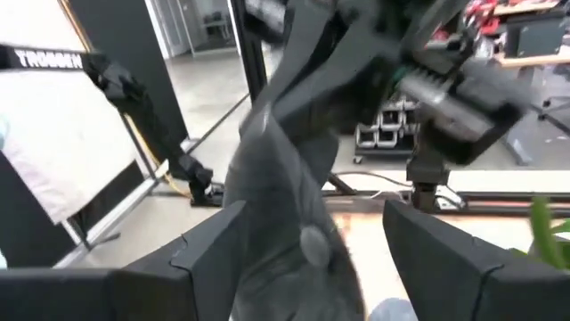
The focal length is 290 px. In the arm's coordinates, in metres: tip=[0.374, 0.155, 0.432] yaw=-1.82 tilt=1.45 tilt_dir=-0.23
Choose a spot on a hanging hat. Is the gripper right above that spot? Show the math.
Hanging hat: pixel (285, 178)
Where the gripper would land: (329, 302)
Offset right in the image ≈ -0.011 m
Offset up in the image ≈ 0.021 m
Image right, in the arm's axes = (cos(yaw), sin(yaw)) = (cos(-1.82), sin(-1.82)) = (-0.247, -0.969)
Image up, in the arm's axes = (-sin(yaw), cos(yaw)) = (0.969, -0.247)
Move = offset right × image right + offset up × image up = -0.011 × (-0.247, -0.969) + 0.021 × (0.969, -0.247) = (0.023, 0.005) m
New position = tip + move = (0.374, 0.155) + (0.023, 0.005) = (0.397, 0.160) m
Distance to move = √(0.023² + 0.005²) = 0.024 m
Lined up (within 0.02 m)? 0.024 ≥ 0.02, so no
